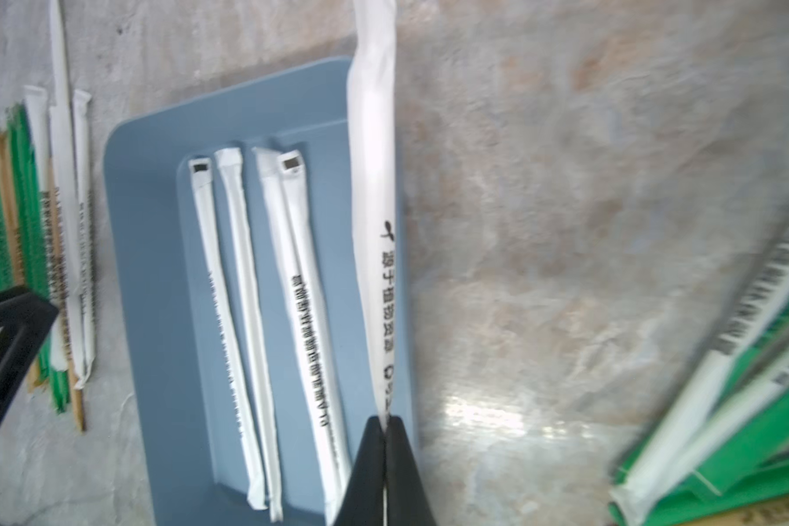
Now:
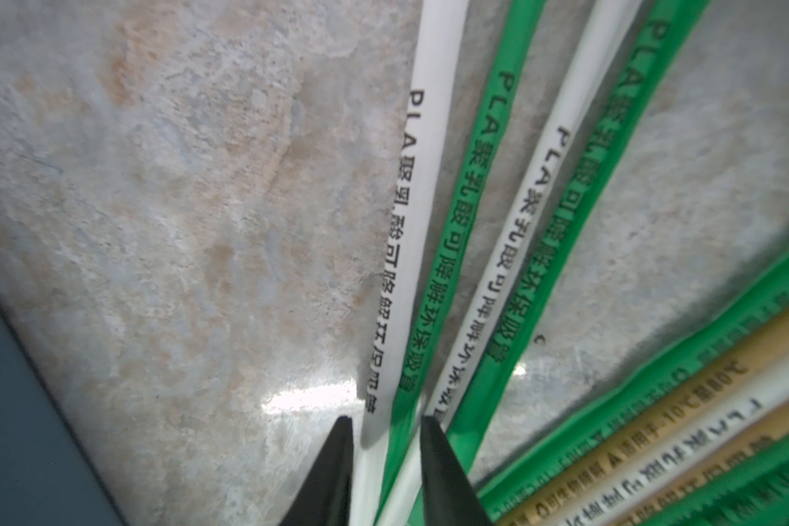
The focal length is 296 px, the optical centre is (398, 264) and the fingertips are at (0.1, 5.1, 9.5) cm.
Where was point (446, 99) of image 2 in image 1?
out of view
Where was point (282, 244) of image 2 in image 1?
[670, 212]
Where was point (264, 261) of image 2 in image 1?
[648, 221]
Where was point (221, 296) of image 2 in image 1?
[594, 239]
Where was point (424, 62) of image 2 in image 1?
out of view
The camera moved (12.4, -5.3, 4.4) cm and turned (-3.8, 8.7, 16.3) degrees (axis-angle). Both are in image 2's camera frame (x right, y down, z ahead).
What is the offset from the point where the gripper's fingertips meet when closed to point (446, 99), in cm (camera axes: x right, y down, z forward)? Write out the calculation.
Match in image 1: out of view, so can't triangulate
Depth ≈ 7.7 cm
Right of the camera ≈ 1.3 cm
Down from the camera ≈ -4.0 cm
Offset = (right, down, depth) − fingertips = (1.3, -4.0, 7.7) − (0.1, 5.1, 9.5) = (1.2, -9.1, -1.8) cm
Between the fingers? no
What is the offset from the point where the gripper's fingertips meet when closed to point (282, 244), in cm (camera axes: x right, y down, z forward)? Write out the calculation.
Match in image 1: (670, 212)
Lens distortion: small
With the camera's turn undone = (670, 212) rotated by (3.8, -8.7, -16.3) degrees = (577, 137)
Parallax in x = 577 − 282 = 295 px
Pixels from centre = 577 − 398 = 179 px
Depth = (focal length × move right − pixels from centre × move ahead) ÷ parallax = (296 × 12.4 − 179 × 4.4) ÷ 295 = (3670.4 − 787.6) ÷ 295 = 2882.8 ÷ 295 = 9.8 cm
Right of the camera = (x − centre x) × depth ÷ focal length = (282 − 398) × 9.8 ÷ 296 = -3.8 cm
Down from the camera = (y − centre y) × depth ÷ focal length = (244 − 264) × 9.8 ÷ 296 = -0.7 cm
Offset = (right, down, depth) − fingertips = (-3.8, -0.7, 9.8) − (0.1, 5.1, 9.5) = (-3.9, -5.8, 0.3) cm
Between the fingers? no
